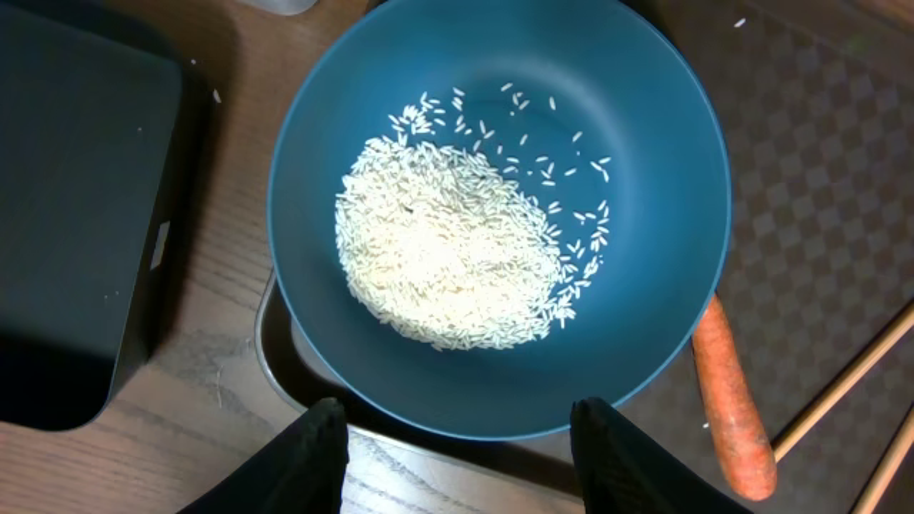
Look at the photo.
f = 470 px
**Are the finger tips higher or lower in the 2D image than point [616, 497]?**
Higher

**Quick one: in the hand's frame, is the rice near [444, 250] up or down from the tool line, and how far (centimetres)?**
down by 2.8

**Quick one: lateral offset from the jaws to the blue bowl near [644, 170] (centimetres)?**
right by 9.3

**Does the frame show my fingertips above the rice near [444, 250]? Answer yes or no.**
No

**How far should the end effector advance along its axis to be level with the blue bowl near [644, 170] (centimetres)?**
15.8

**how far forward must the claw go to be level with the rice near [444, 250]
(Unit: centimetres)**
14.3

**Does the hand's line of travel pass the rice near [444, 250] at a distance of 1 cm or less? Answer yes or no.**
No

